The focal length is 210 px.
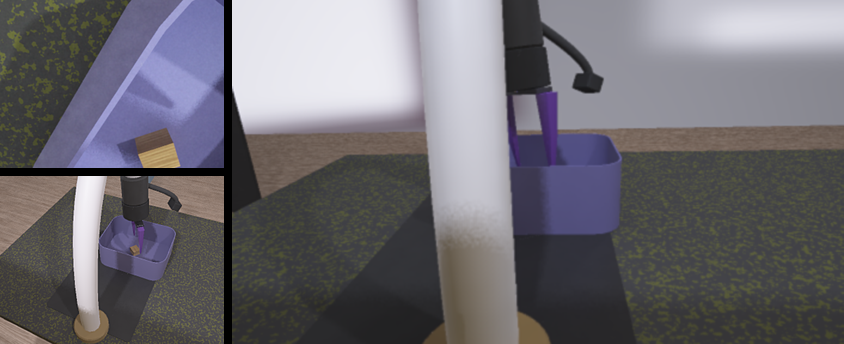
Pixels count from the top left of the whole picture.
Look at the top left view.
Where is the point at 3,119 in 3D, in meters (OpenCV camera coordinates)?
(-0.080, 0.026, 0.165)

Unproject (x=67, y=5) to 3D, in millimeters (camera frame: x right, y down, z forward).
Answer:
(-27, -49, 134)

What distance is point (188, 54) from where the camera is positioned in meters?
0.144

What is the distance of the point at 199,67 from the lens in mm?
149

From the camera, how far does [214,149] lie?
0.592 ft

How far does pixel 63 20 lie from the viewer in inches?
5.42

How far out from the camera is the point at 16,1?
0.434 ft

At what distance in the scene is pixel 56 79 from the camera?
0.505ft

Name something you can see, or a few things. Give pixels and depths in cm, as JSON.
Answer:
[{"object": "block", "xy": [157, 151], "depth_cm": 15.4}, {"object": "bin", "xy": [218, 110], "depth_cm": 16.4}]

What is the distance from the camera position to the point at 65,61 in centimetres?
14.9

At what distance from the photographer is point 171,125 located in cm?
16.8
